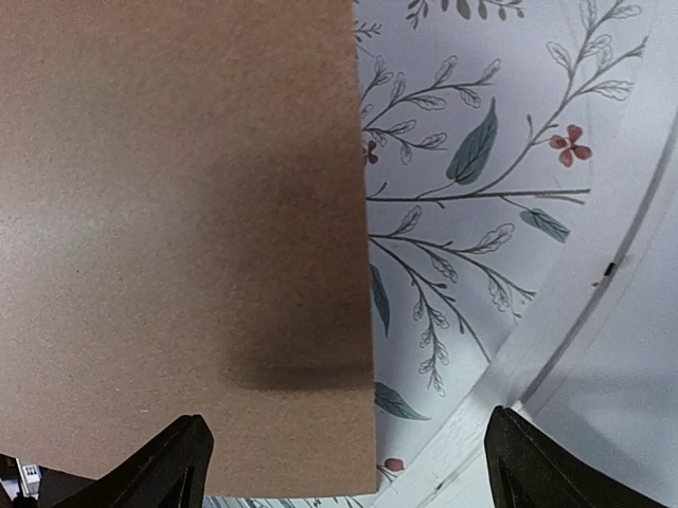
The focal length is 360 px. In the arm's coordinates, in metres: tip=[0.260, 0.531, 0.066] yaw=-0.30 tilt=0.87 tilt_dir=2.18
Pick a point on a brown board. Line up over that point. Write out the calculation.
Brown board: pixel (184, 270)
Where the gripper would land: (439, 386)
Gap right in the image: about -0.026 m
Gap up in the image: about 0.049 m
Image right, in the arm's axes = (cos(yaw), sin(yaw)) = (cos(-0.30), sin(-0.30)) = (0.955, -0.296)
Image up, in the arm's axes = (-sin(yaw), cos(yaw)) = (0.296, 0.955)
Move = gap right * image right + gap up * image up = -0.026 * (0.955, -0.296) + 0.049 * (0.296, 0.955) = (-0.010, 0.054) m
New position = tip + move = (0.260, 0.531) + (-0.010, 0.054) = (0.250, 0.585) m
Length of the move = sqrt((-0.010)^2 + 0.054^2) = 0.055 m
Lined up before moving (within 0.02 m)? 0.055 >= 0.02, so no
